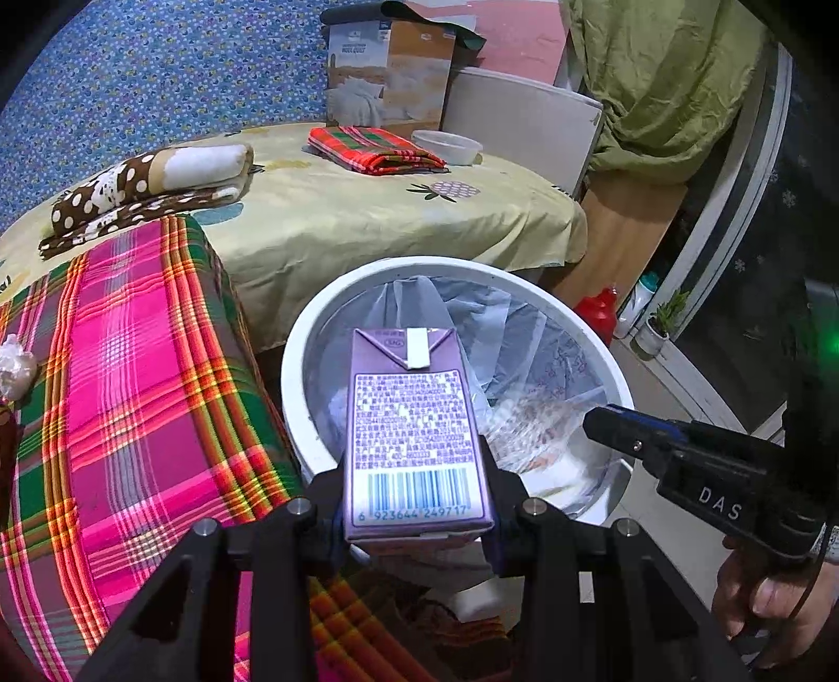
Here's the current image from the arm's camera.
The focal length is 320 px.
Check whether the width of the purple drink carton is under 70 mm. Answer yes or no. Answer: Yes
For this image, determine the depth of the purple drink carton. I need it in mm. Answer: Estimated at 90 mm.
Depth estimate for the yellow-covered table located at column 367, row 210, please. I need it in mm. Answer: The depth is 505 mm.
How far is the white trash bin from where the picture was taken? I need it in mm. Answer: Its depth is about 181 mm.
